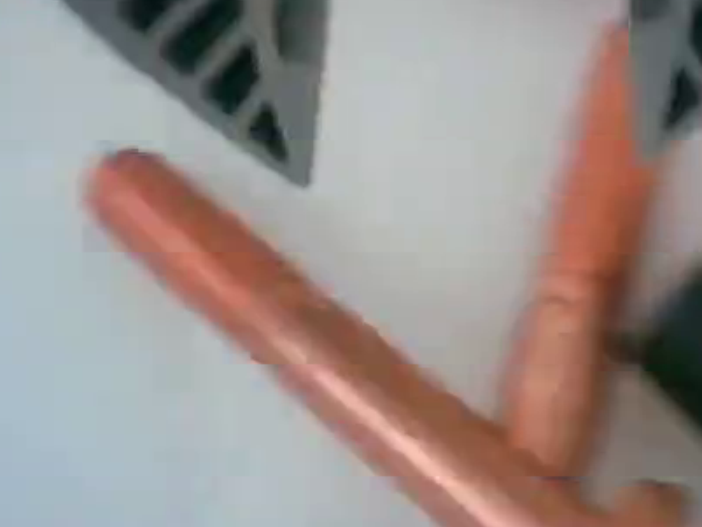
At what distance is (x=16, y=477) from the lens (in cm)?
16.2

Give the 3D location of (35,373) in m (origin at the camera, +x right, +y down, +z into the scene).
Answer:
(-0.063, 0.022, 0.158)

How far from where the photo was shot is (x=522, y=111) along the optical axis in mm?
156

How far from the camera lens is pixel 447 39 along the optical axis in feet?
0.50

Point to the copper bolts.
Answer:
(329, 363)

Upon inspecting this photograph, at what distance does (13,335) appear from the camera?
0.16 metres

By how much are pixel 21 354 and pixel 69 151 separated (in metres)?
0.04

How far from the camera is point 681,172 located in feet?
0.53

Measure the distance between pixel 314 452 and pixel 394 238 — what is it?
48 millimetres

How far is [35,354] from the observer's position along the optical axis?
0.16 m

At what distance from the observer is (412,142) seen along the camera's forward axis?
15.6 cm

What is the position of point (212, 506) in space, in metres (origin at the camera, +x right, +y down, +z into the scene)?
(-0.029, 0.052, 0.167)

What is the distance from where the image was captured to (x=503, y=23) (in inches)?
5.98

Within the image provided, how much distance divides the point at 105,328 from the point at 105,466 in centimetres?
3.0

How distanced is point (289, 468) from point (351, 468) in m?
0.01
